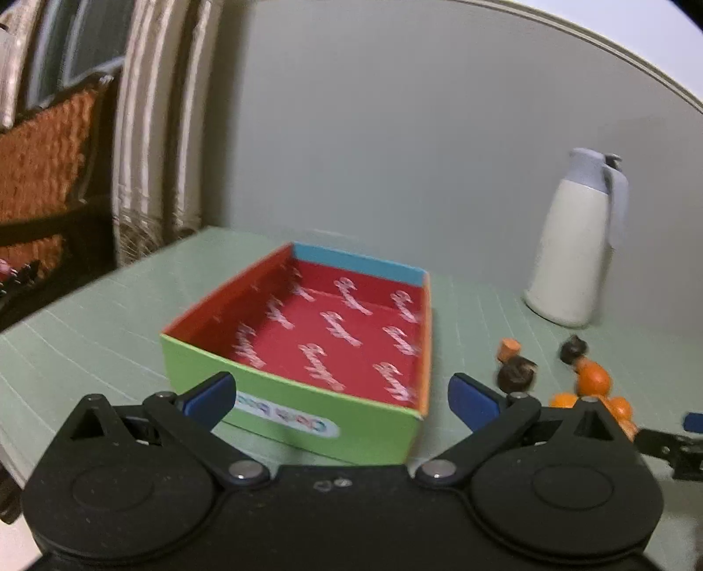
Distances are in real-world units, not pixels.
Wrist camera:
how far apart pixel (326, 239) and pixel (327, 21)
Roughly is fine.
45cm

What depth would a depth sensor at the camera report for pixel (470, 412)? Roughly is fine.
12cm

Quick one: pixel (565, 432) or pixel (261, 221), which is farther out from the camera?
Pixel (261, 221)

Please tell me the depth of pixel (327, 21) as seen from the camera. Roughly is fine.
46cm

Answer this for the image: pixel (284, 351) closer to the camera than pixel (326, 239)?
Yep

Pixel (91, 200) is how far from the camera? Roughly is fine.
53cm

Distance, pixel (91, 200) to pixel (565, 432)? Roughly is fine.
80cm

